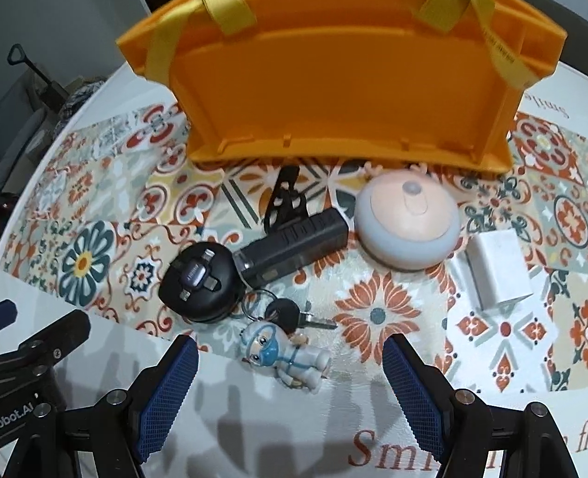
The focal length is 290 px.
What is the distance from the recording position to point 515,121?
22.8 centimetres

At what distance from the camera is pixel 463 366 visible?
0.463 feet

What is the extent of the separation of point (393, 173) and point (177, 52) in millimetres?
163

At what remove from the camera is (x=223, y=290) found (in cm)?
16.9

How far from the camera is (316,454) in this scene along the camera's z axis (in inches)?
5.24

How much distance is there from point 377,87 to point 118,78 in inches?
24.13

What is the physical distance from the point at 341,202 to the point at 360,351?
10.7 cm

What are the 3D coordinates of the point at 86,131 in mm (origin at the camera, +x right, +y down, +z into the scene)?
(-364, -201, 386)

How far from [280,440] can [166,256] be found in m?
0.16

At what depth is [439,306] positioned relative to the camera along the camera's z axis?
16.2 cm

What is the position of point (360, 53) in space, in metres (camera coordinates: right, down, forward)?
(0.039, -0.110, 0.141)

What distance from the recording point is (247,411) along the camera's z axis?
152 millimetres

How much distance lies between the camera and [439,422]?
62 mm

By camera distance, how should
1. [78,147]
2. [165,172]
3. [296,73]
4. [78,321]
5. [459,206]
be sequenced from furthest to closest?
[78,147] > [165,172] > [459,206] > [296,73] > [78,321]

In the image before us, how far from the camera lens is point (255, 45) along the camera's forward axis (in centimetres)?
14.3

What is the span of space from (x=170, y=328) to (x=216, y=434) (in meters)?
0.08

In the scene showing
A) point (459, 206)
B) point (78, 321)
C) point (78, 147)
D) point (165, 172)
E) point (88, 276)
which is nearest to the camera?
point (78, 321)

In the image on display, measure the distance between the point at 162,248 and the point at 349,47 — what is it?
8.01 inches

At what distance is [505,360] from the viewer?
0.443ft

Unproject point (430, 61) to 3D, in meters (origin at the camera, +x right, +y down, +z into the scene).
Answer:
(0.081, -0.107, 0.133)

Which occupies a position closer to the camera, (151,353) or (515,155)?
(151,353)

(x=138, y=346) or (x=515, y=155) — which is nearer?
(x=138, y=346)

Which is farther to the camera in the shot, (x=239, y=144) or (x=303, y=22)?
(x=239, y=144)
